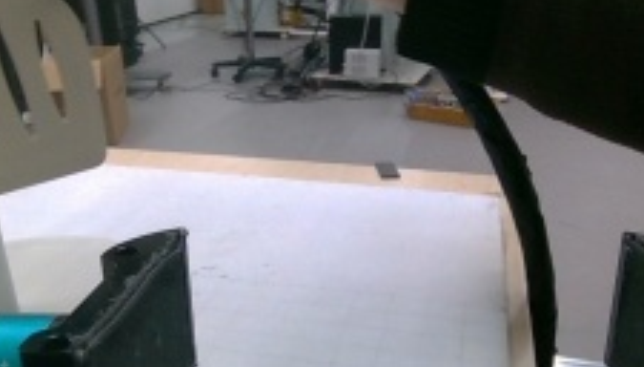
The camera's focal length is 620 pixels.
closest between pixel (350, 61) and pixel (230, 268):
pixel (230, 268)
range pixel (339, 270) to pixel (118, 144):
2.56 metres
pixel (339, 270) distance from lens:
0.45 metres
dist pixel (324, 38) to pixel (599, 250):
2.29 metres
